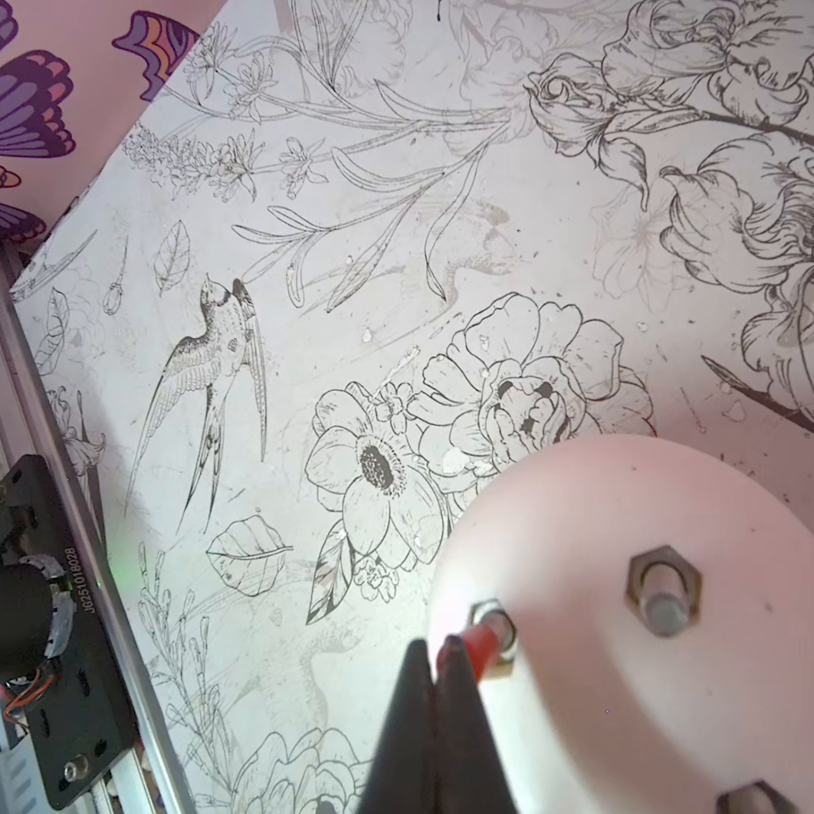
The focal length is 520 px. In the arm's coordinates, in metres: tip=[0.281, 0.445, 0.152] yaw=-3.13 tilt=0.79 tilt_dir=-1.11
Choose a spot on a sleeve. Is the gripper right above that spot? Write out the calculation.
Sleeve: pixel (481, 639)
Spot straight below the gripper: (476, 641)
Offset right in the image ~ 0.003 m
Offset up in the image ~ 0.001 m
Image right, in the arm's axes = (cos(yaw), sin(yaw)) = (cos(-3.13), sin(-3.13)) = (-1.000, -0.012)
Image up, in the arm's axes = (-sin(yaw), cos(yaw)) = (0.012, -1.000)
Move = offset right * image right + offset up * image up = 0.003 * (-1.000, -0.012) + 0.001 * (0.012, -1.000) = (-0.003, -0.001) m
Target = tip + move = (0.281, 0.445) + (-0.003, -0.001) = (0.278, 0.444) m
Distance to move = sqrt((-0.003)**2 + (-0.001)**2) = 0.003 m
Lined up (within 0.02 m)? 0.003 < 0.02, so yes
